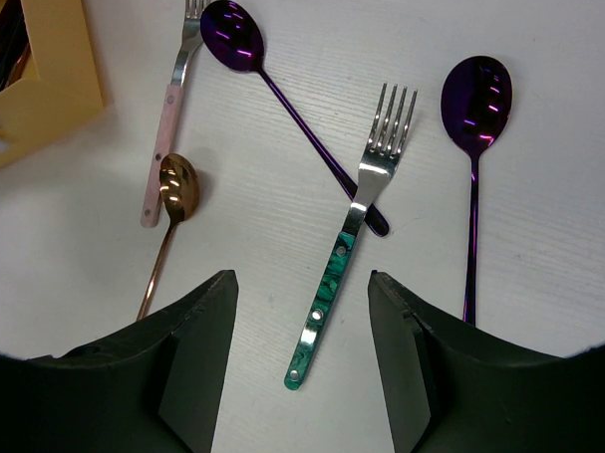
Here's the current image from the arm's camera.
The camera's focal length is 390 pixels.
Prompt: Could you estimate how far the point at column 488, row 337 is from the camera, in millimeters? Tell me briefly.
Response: Roughly 83mm.

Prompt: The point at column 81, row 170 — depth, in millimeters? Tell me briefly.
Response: Maybe 346mm.

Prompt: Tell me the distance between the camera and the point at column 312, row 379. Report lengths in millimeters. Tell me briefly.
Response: 273mm, roughly.

